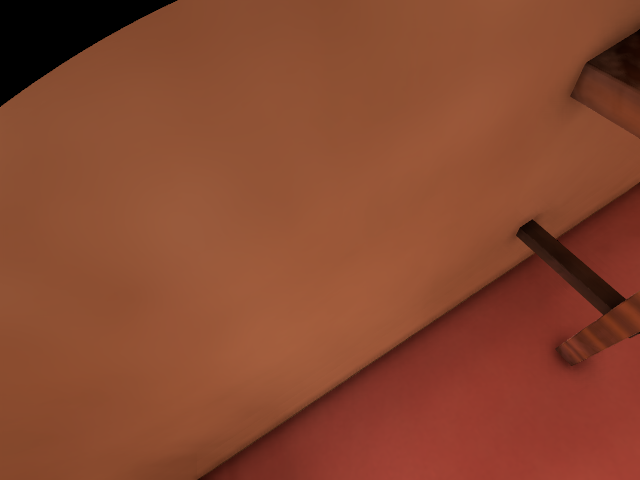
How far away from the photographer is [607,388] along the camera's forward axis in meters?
0.609

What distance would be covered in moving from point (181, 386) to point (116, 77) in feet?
0.981

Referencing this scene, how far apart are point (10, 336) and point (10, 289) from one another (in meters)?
0.039

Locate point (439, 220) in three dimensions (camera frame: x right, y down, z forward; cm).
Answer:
(12.2, -2.0, 38.3)

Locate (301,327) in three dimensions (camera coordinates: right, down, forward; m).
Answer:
(-0.020, 0.094, 0.401)

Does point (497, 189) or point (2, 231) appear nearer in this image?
point (2, 231)

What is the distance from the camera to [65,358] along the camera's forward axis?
0.778 ft

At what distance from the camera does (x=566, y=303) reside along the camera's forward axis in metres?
0.683

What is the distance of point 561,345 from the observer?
62.3 centimetres

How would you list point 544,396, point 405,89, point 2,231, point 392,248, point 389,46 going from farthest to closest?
point 544,396 → point 392,248 → point 405,89 → point 389,46 → point 2,231

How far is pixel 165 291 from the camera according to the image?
0.787ft

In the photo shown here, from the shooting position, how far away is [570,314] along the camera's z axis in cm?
67.3

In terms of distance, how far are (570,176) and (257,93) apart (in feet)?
1.615

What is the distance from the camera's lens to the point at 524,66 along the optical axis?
0.264 metres

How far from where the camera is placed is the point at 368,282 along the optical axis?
40.6 cm

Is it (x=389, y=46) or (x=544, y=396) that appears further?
(x=544, y=396)

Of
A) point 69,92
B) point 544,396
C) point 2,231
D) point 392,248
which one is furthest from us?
point 544,396

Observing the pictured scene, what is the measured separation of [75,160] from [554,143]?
0.425 m

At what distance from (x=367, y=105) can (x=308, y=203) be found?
2.87 inches

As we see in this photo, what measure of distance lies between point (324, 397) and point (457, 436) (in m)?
0.232

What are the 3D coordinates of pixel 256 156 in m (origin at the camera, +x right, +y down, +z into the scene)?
(-0.034, -0.044, 0.198)

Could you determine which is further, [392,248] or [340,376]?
[340,376]

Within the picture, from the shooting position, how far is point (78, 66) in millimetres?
128
